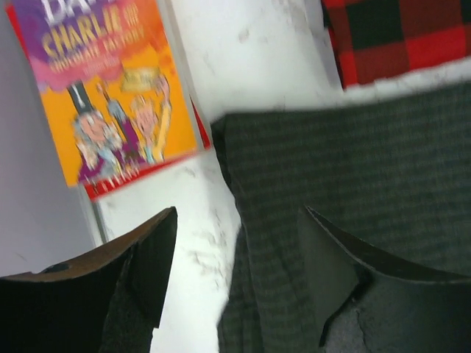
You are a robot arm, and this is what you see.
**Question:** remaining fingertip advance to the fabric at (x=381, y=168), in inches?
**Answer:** 3.2 in

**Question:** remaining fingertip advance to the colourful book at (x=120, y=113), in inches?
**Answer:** 4.5 in

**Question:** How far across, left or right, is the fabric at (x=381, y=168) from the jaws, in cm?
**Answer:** right: 12.3 cm

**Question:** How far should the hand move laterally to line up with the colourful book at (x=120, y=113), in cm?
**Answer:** left: 9.9 cm

